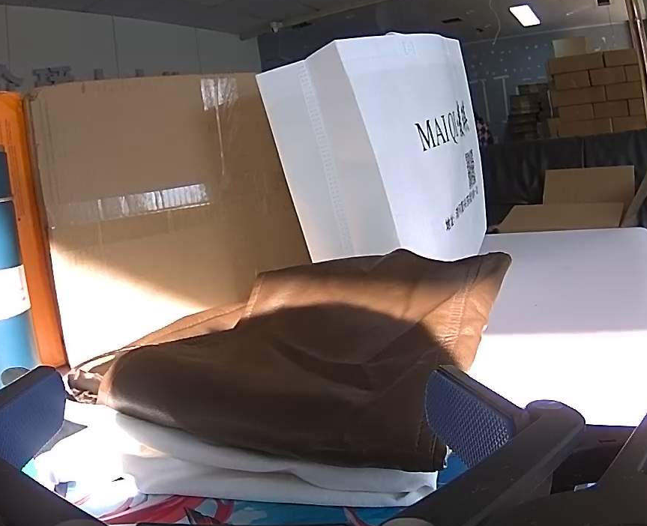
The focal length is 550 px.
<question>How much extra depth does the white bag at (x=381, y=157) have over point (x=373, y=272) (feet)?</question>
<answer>0.3</answer>
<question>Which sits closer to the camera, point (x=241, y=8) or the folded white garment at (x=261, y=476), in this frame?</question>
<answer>folded white garment at (x=261, y=476)</answer>
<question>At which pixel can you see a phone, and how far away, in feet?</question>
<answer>not in this picture</answer>
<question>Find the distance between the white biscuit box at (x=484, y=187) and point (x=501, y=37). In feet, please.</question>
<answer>no white biscuit box visible</answer>
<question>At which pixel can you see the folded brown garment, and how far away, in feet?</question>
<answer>(x=306, y=360), 1.1 feet</answer>
